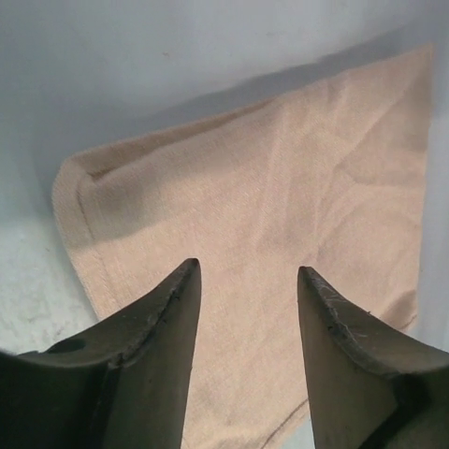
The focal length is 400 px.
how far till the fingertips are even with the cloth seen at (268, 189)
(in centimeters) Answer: 7.2cm forward.
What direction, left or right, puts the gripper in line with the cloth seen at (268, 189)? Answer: Right, as far as I can tell.
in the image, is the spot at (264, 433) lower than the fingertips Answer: Yes.
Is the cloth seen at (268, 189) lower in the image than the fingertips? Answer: No.
